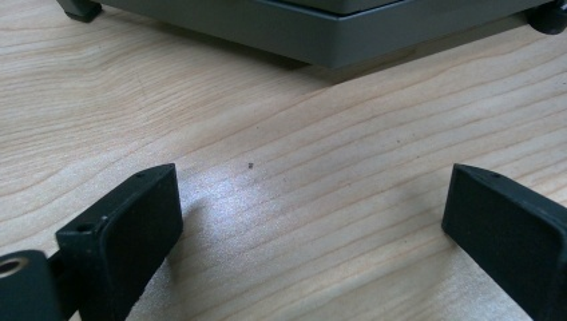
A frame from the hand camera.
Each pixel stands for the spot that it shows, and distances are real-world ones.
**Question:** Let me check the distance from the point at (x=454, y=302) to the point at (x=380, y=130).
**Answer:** 8.5 cm

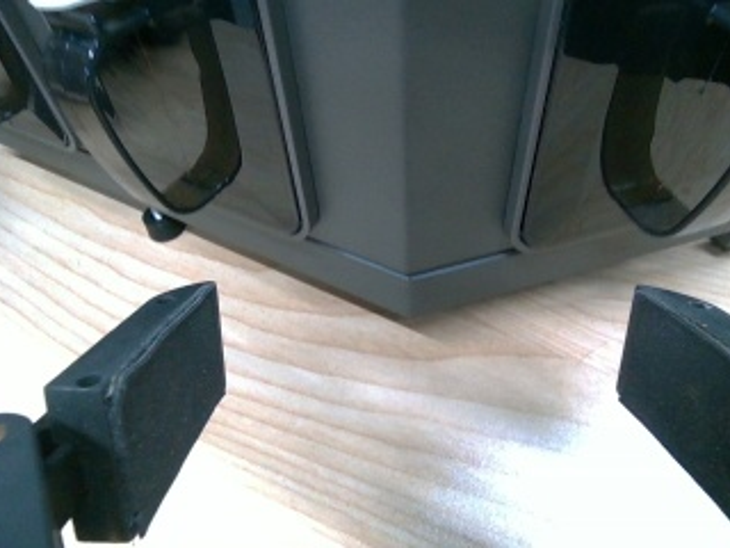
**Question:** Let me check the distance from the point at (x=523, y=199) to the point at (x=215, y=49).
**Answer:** 8.3 cm

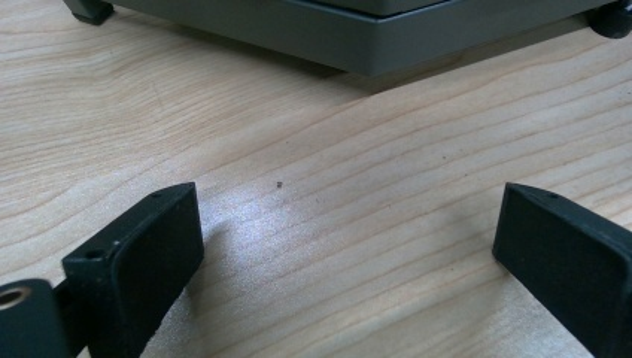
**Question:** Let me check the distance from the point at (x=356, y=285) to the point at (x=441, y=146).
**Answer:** 7.9 cm

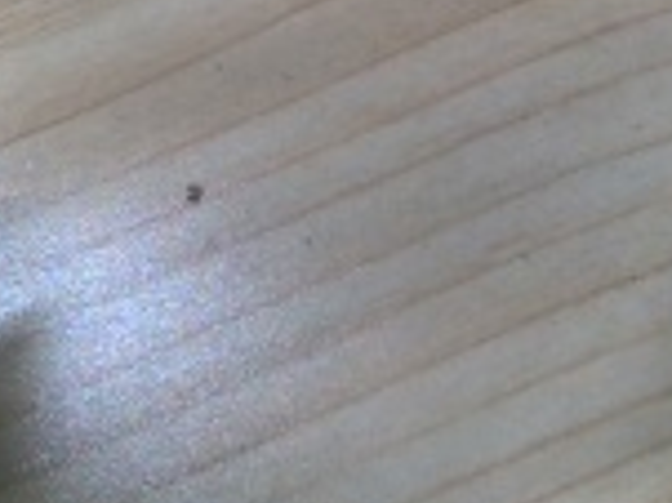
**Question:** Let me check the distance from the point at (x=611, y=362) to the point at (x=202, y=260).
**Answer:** 5.8 cm

